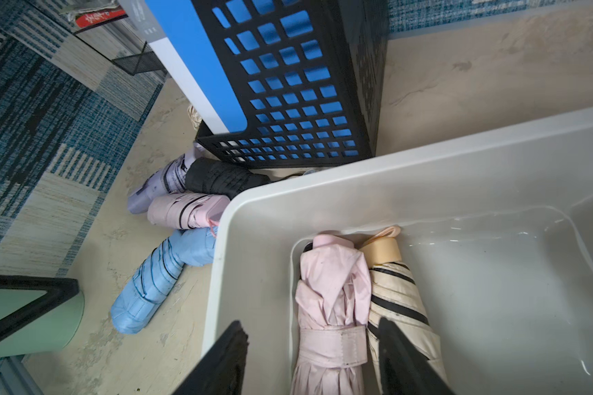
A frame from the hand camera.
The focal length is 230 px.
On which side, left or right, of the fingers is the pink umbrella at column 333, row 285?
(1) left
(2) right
2
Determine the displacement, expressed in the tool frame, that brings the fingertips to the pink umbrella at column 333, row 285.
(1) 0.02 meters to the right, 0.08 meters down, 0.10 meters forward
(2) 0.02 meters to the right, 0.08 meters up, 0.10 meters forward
1
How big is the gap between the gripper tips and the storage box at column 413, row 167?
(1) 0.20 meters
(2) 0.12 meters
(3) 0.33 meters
2
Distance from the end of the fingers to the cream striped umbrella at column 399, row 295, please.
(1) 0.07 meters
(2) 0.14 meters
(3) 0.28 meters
2
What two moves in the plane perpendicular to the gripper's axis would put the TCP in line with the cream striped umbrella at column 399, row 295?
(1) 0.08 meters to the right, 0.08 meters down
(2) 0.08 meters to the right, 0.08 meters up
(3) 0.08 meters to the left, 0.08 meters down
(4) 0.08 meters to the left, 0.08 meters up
1
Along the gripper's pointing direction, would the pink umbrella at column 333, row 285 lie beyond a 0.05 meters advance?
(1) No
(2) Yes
2
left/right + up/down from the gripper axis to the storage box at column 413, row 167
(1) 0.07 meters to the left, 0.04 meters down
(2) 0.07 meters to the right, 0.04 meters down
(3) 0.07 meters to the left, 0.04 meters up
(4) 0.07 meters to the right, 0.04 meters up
4
